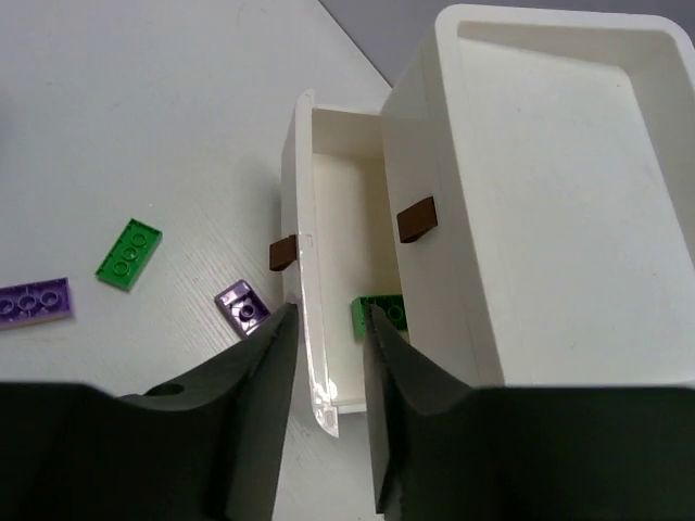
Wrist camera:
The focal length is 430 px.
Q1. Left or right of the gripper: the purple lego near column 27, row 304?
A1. left

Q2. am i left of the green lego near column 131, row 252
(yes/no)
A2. no

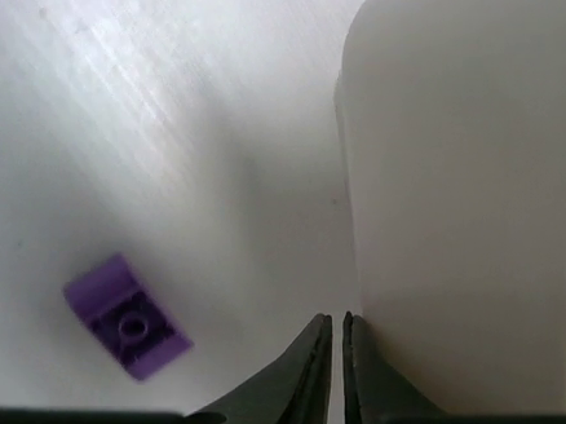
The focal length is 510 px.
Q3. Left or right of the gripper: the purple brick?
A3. left

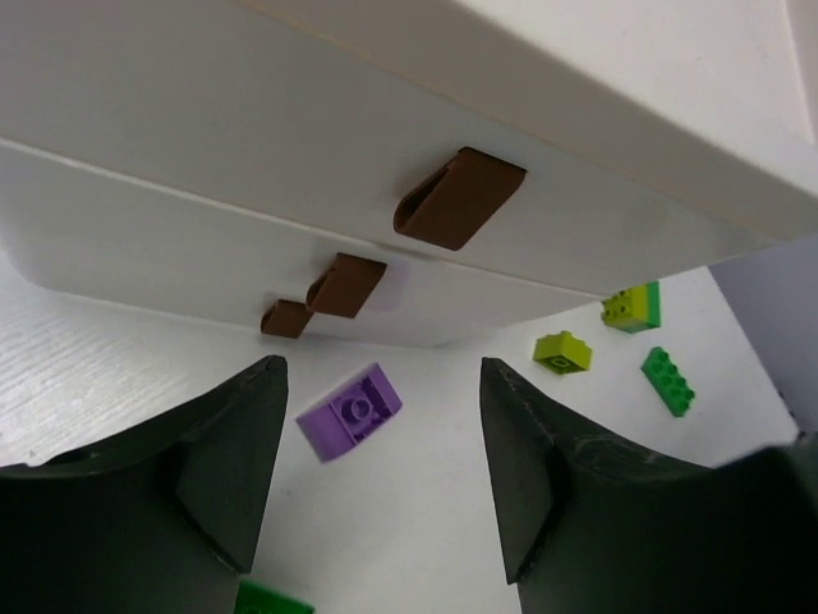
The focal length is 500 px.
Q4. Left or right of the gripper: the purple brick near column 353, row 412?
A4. left

